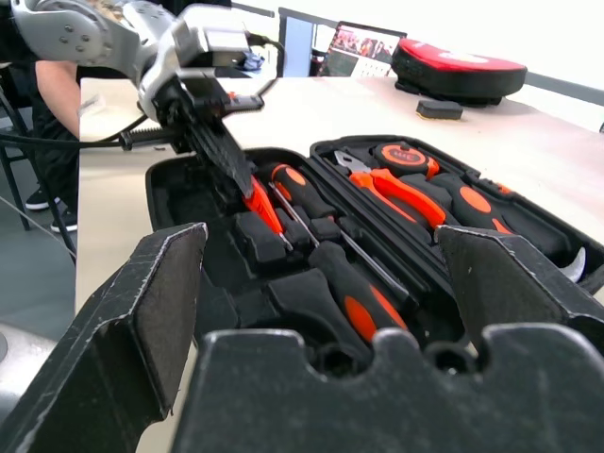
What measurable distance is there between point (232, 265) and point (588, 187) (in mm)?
459

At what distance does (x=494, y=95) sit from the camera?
25.77 inches

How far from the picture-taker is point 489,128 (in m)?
0.61

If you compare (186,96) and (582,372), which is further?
(186,96)

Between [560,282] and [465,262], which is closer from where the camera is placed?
[560,282]

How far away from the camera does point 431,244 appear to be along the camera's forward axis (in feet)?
0.86

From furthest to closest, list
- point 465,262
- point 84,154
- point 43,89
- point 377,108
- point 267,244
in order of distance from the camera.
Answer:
point 43,89 > point 377,108 > point 84,154 > point 267,244 > point 465,262

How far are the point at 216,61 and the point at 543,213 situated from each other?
28.0cm

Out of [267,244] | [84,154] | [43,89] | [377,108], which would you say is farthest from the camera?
[43,89]

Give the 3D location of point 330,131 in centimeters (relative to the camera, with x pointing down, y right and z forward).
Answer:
(-13.3, 4.9, 52.8)

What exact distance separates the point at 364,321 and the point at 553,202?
1.110ft

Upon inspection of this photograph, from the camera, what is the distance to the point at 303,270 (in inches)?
10.04

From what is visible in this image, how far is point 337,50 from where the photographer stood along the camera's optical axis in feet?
3.59

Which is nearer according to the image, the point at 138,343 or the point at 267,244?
the point at 138,343

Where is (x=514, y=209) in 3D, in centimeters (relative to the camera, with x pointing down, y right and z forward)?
(-1.4, 18.7, 31.5)

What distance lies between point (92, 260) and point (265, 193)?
0.14 m

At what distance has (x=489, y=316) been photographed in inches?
3.03

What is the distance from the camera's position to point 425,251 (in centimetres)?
24.4

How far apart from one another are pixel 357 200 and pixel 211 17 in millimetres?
165

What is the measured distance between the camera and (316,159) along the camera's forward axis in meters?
0.34

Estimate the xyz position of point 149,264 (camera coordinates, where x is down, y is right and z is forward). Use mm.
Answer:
(7, -27, 69)

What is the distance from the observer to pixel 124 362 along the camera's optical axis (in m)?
0.06
